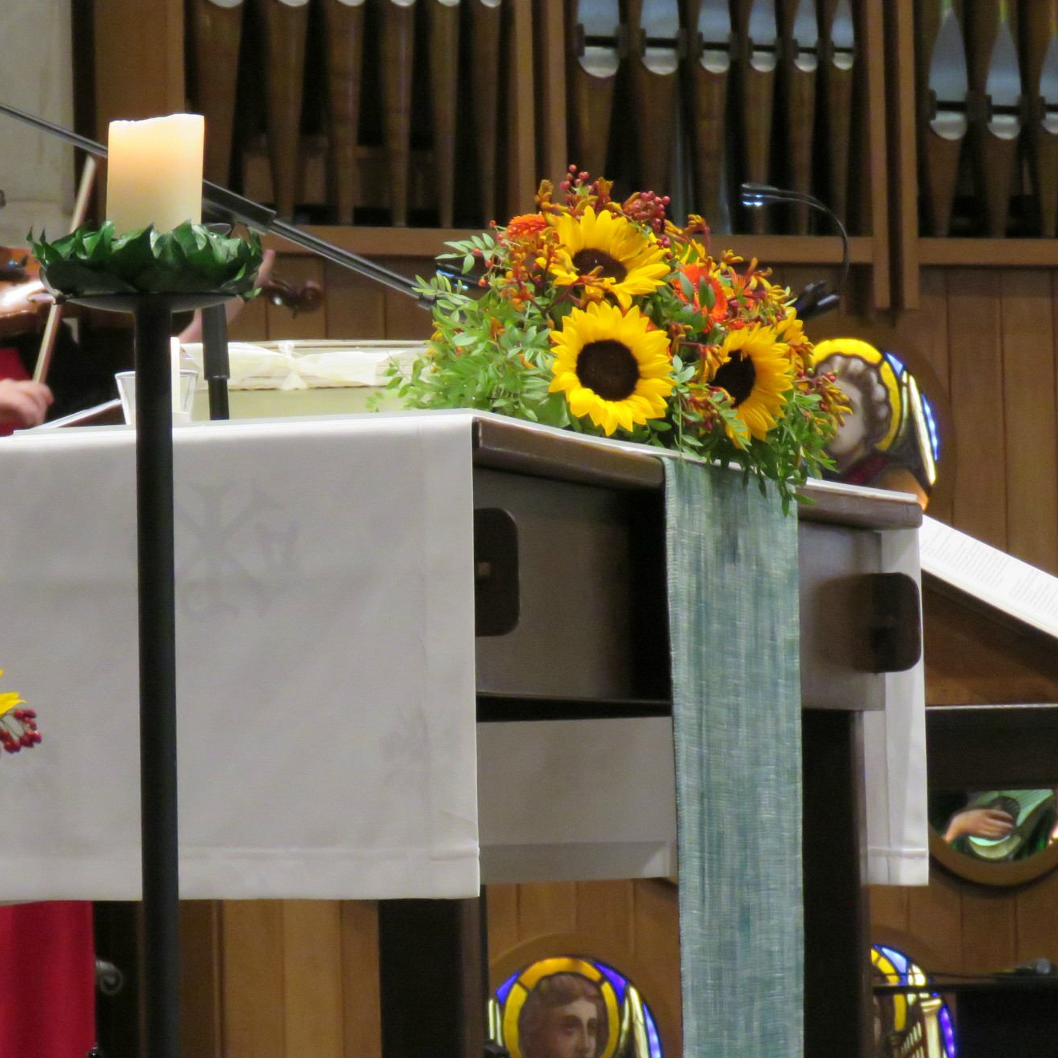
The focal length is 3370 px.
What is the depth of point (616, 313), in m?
3.45
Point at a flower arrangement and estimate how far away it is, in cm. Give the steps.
Pixel: (627, 337)
Opposite edges: (422, 282), (842, 404)
Apparent size = sqrt((842 - 422)**2 + (404 - 282)**2) = 437 px
Physical size ~ 45.7 cm
Distance = focal length * physical size / apparent size = 3370 * 45.7 / 437 = 352.4 cm
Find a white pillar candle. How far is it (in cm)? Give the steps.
Pixel: (154, 172)
Opposite edges: (144, 226), (165, 116)
Apparent size = sqrt((165 - 144)**2 + (226 - 116)**2) = 112 px
Physical size ~ 9.0 cm
Distance = focal length * physical size / apparent size = 3370 * 9.0 / 112 = 270.8 cm
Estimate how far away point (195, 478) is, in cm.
311.5
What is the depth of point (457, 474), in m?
3.01
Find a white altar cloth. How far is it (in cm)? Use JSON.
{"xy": [275, 668], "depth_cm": 308.1}
